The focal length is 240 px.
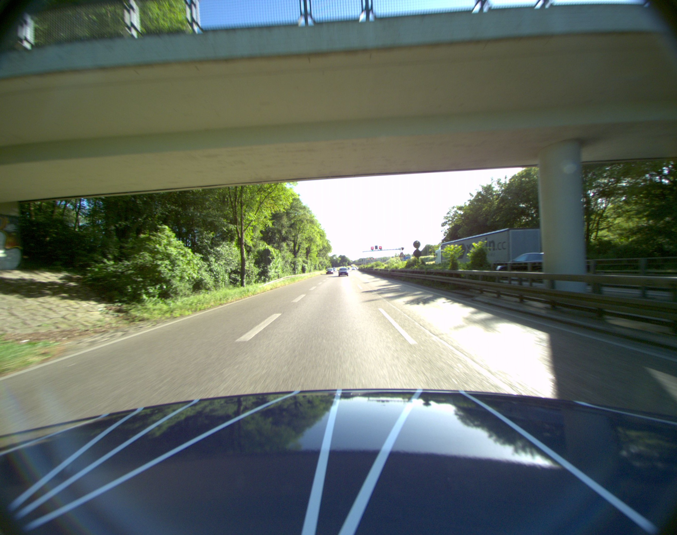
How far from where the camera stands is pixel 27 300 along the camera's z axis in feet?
28.1

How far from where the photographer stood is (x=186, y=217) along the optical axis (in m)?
16.2

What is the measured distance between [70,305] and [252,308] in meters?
6.88

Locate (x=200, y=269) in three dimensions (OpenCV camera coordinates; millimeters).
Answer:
(-9468, -46, 16123)

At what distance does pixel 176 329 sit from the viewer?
23.7 ft

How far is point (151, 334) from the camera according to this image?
673 centimetres

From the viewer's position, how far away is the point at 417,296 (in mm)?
12633

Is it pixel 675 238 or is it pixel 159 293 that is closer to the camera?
pixel 159 293

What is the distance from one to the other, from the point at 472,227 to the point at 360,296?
3811 cm

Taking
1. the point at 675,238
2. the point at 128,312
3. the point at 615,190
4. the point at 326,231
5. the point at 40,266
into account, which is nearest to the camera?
the point at 128,312

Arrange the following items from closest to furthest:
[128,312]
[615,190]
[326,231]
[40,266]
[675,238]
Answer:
[128,312]
[40,266]
[675,238]
[615,190]
[326,231]

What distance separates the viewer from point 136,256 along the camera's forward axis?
1367 centimetres

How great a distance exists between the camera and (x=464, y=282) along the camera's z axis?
11806mm

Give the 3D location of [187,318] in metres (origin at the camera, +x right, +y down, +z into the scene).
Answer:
(-5.60, 1.79, 8.74)

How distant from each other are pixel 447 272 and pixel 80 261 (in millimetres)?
19447

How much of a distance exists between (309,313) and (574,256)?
28.7 feet

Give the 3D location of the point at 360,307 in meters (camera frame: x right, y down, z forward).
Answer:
(0.87, 1.53, 9.86)

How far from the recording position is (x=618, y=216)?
26.4 meters

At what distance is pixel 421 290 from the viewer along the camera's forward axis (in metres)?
15.0

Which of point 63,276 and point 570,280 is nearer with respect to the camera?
point 570,280

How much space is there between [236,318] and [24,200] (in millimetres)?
9189

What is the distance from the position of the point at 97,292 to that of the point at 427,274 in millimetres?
19428

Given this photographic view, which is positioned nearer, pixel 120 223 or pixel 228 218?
pixel 120 223
